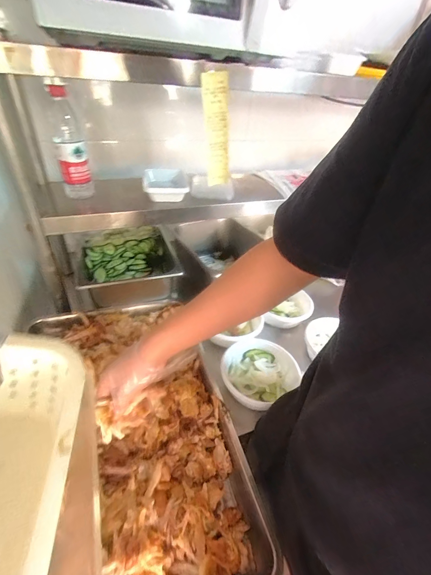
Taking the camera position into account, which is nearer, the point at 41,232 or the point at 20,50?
the point at 20,50

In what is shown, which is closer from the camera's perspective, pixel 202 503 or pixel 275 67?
pixel 202 503

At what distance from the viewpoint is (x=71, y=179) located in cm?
63.9

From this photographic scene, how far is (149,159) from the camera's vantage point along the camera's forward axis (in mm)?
956

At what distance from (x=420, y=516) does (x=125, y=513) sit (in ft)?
1.276

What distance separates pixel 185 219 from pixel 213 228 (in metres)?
0.274

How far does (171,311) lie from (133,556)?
491mm

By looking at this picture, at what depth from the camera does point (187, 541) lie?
1.298 feet

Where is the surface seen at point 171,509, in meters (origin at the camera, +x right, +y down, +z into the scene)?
(-0.066, 0.332, 0.421)

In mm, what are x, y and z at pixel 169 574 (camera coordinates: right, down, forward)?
(-62, 384, 378)

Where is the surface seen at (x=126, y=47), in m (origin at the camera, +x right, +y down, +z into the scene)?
(-0.142, -0.380, 0.436)

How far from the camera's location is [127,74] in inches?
19.24

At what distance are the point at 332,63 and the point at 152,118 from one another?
49.5 centimetres

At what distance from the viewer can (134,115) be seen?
2.583ft

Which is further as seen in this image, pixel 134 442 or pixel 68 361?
pixel 134 442

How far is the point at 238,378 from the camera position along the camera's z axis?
63.7 centimetres

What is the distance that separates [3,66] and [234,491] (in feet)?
2.569

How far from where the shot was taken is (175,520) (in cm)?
41.1

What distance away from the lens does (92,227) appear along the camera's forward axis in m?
0.628

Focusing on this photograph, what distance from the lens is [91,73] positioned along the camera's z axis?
47.9 cm

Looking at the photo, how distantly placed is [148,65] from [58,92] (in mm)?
221

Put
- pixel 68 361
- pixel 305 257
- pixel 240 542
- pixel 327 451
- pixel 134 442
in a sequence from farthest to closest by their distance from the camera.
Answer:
pixel 134 442
pixel 240 542
pixel 305 257
pixel 327 451
pixel 68 361

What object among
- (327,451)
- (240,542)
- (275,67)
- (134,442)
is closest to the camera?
(327,451)
